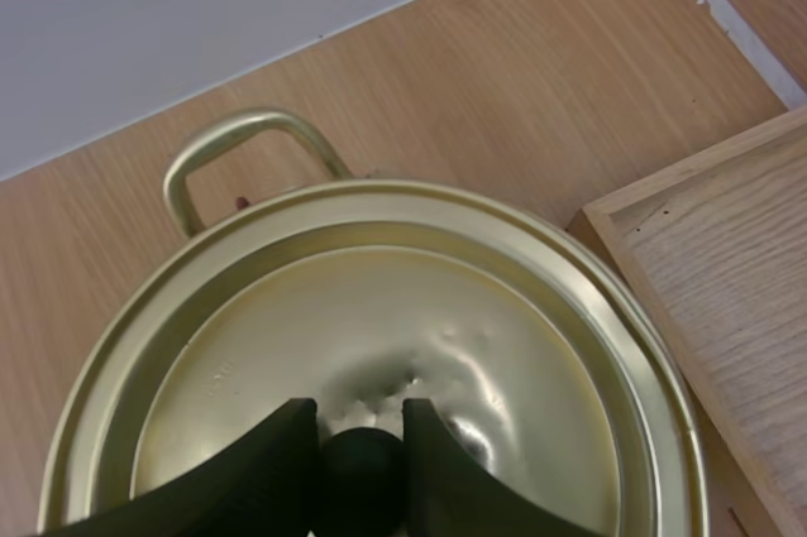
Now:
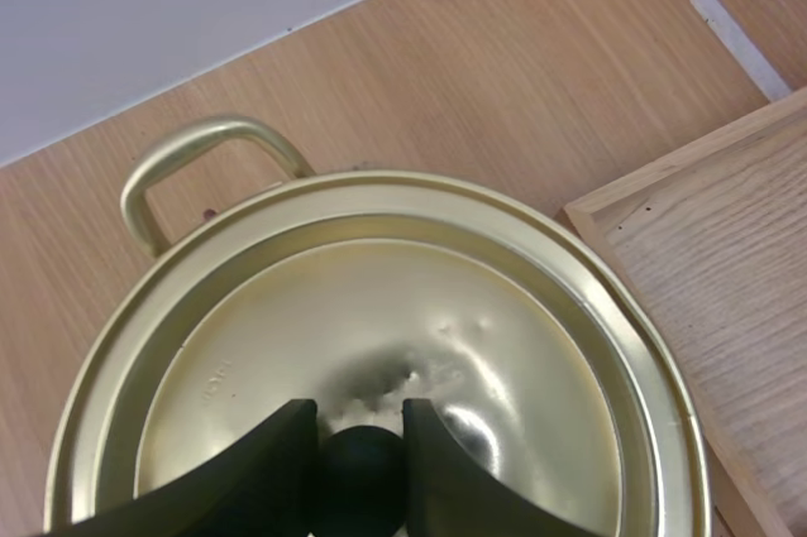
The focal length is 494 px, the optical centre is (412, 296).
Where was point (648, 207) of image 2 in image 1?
[666, 211]
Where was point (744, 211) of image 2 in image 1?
[762, 216]
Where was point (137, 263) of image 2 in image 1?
[167, 253]
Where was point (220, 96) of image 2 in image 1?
[253, 98]
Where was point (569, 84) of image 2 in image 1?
[590, 91]
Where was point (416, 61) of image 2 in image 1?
[441, 67]
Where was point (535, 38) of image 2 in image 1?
[557, 47]
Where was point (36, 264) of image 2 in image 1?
[74, 253]
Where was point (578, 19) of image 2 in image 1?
[600, 29]
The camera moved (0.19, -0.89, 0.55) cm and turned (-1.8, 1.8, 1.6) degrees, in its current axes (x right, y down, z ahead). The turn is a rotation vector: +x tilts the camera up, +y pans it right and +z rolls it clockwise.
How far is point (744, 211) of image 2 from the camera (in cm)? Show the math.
Same point in image 1: (762, 216)
Lens distortion: small
With the camera's turn undone = (762, 216) rotated by (1.8, -1.8, -1.6) degrees = (739, 192)
Disparity in y = 192 - 211 = -19 px
Pixels from centre = 192 - 296 = -104 px
Depth = (focal length · move down - pixels from centre · move ahead) / disparity = (494 · (-0.89) - (-104) · 0.55) / (-19) = (-439.66 - (-57.2)) / (-19) = -382.46 / (-19) = 20.1 cm
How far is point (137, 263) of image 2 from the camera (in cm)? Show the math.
Same point in image 1: (167, 253)
Lens distortion: small
With the camera's turn undone = (167, 253) rotated by (1.8, -1.8, -1.6) degrees = (145, 244)
Disparity in y = 244 - 263 = -19 px
Pixels from centre = 244 - 296 = -52 px
Depth = (focal length · move down - pixels from centre · move ahead) / disparity = (494 · (-0.89) - (-52) · 0.55) / (-19) = (-439.66 - (-28.6)) / (-19) = -411.06 / (-19) = 21.6 cm
